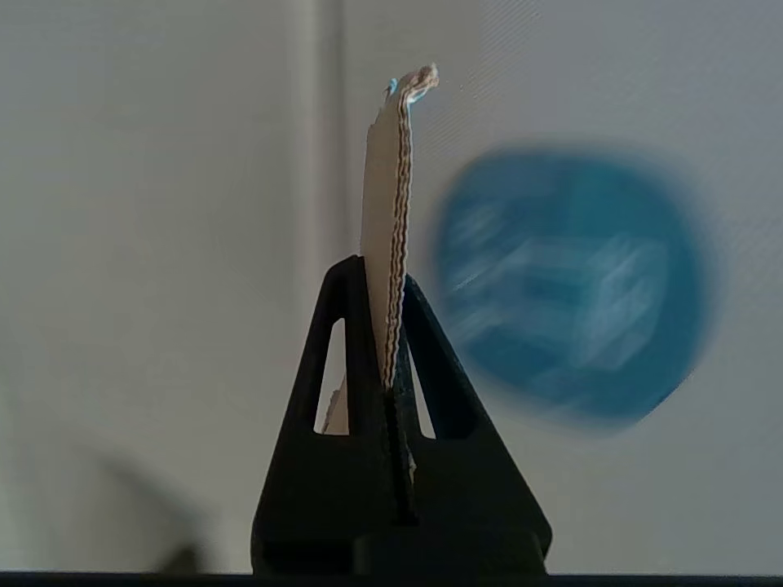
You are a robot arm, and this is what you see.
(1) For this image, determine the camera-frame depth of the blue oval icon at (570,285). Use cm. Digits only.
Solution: 17.8
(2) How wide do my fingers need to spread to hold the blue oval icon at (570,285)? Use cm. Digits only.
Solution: 9.2
